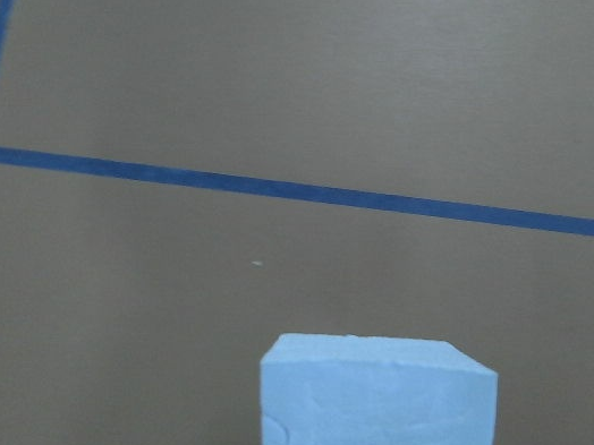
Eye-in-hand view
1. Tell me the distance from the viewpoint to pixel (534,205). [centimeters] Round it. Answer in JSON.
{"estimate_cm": 31}
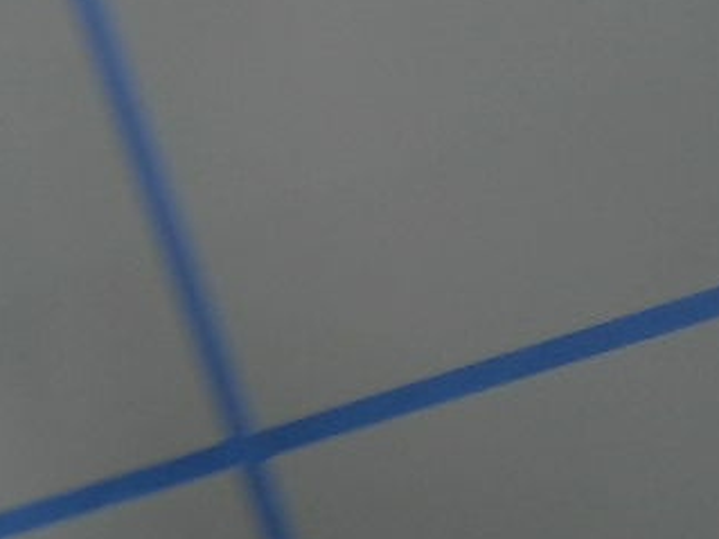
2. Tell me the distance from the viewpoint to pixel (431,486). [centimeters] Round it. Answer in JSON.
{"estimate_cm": 37}
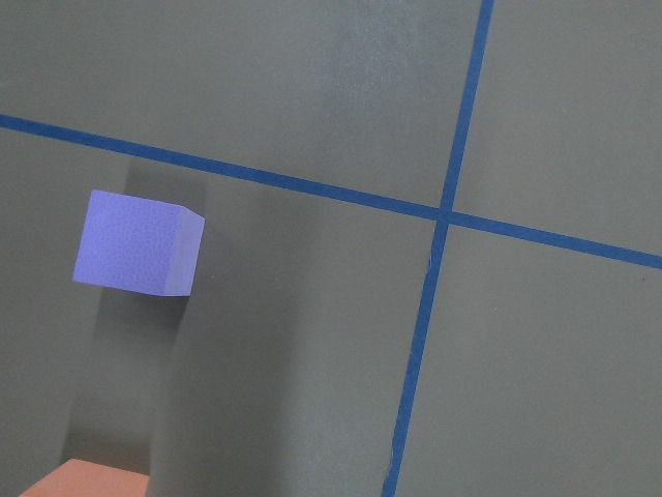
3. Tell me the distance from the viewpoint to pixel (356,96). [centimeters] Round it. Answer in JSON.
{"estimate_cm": 38}
